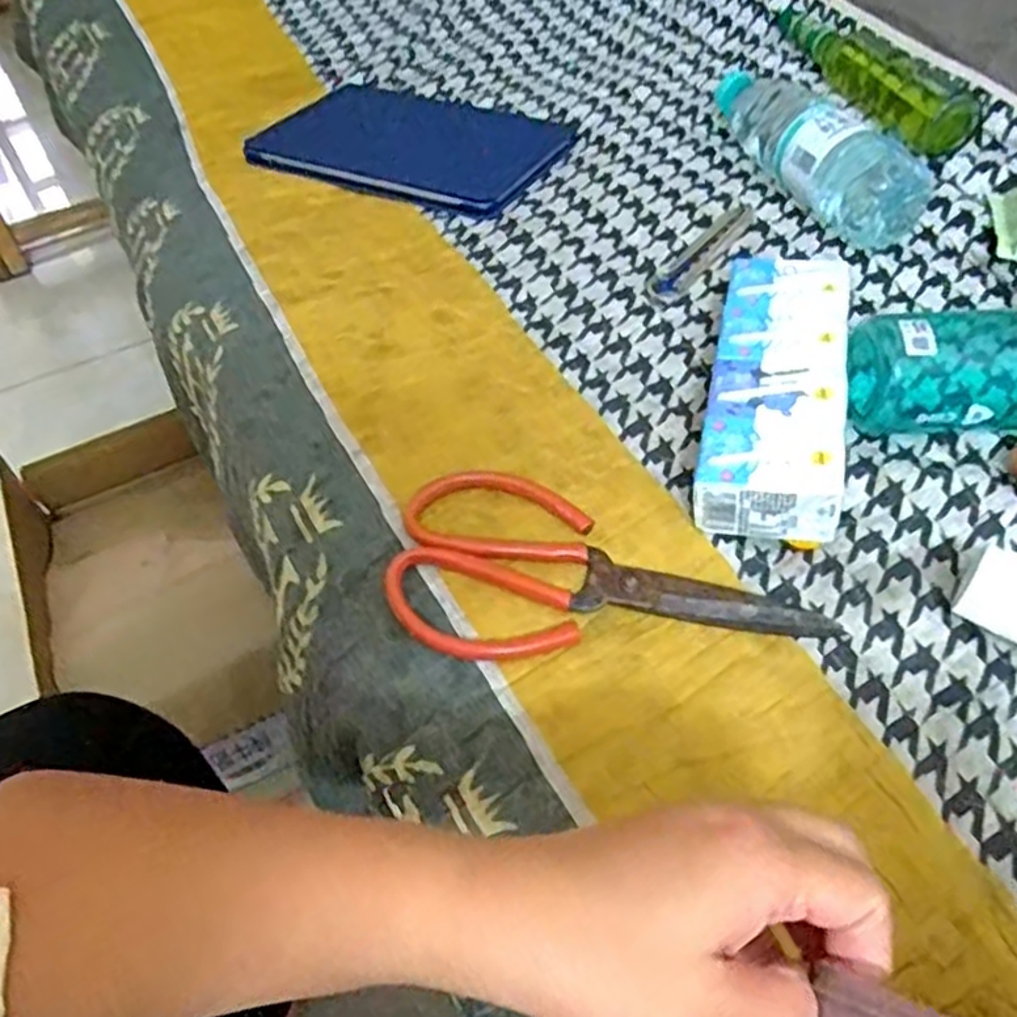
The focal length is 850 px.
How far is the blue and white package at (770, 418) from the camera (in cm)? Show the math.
Opposite edges: (792, 260), (763, 540)
Physical size ≈ 16.6 cm
Apparent size = √((792 − 763)² + (540 − 260)²) = 281 px
Depth = focal length × physical size / apparent size = 850 × 16.6 / 281 = 50.2 cm
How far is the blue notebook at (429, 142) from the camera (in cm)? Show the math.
Opposite edges: (268, 126), (540, 176)
Physical size ≈ 24.1 cm
Apparent size = √((540 − 268)² + (176 − 126)²) = 277 px
Depth = focal length × physical size / apparent size = 850 × 24.1 / 277 = 74.0 cm
